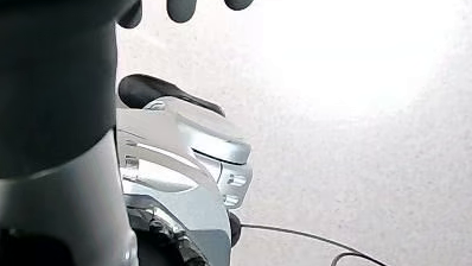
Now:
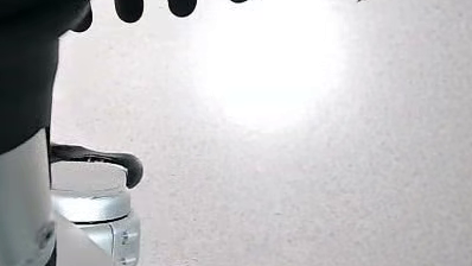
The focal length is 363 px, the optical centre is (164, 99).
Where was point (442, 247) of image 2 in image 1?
out of view
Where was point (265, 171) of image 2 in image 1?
[341, 160]
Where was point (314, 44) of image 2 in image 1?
[445, 54]
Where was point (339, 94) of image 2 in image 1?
[449, 113]
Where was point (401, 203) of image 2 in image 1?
[463, 232]
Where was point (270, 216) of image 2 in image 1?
[330, 201]
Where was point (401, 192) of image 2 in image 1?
[467, 223]
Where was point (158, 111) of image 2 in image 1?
[258, 72]
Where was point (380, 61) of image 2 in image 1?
out of view
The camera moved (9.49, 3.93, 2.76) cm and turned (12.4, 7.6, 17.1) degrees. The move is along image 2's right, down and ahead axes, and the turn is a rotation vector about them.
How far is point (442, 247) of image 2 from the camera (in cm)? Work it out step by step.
In image 1: out of view, so can't triangulate
Depth by eye: about 61.3 cm
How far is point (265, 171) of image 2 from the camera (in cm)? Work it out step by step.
In image 1: (341, 160)
Lens distortion: small
Corrected for the turn = (341, 160) rotated by (-12.4, -7.6, -17.1) degrees = (313, 189)
Shift in x = 313 - 265 = 48 px
Pixels from centre = 313 - 164 = 149 px
Depth = (focal length * move right - pixels from centre * move ahead) / shift = (363 * 9.49 - 149 * 2.76) / 48 = (3444.87 - 411.24) / 48 = 3033.63 / 48 = 63.2 cm
